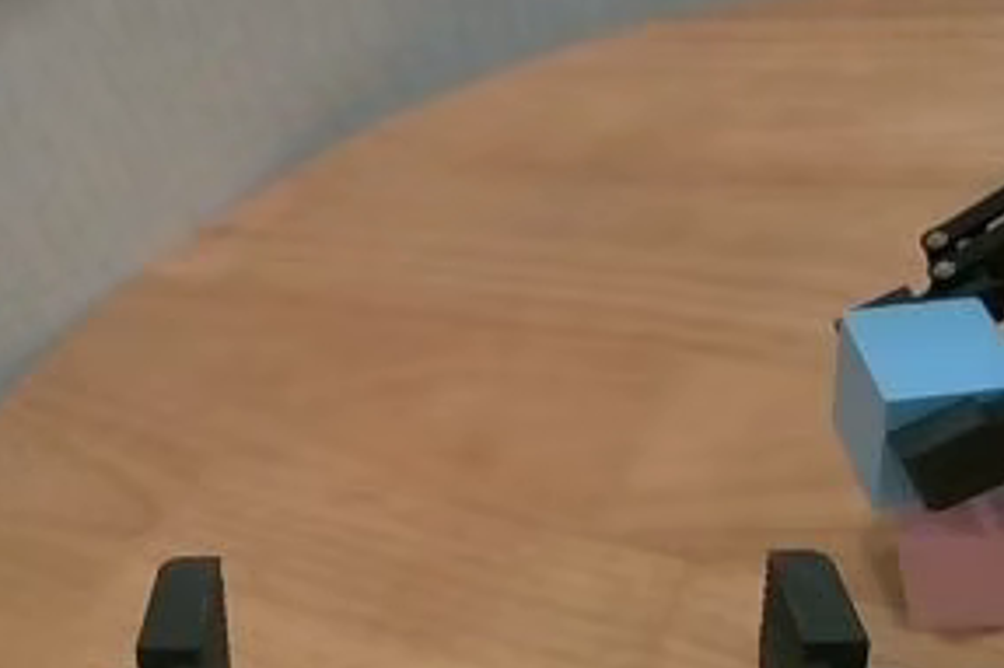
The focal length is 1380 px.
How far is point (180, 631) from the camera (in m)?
0.156
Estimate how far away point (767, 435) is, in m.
0.376
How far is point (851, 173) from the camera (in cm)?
46.0
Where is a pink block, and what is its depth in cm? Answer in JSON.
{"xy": [977, 564], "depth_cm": 29.5}
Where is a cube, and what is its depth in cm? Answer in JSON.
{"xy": [925, 354], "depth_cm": 27.9}
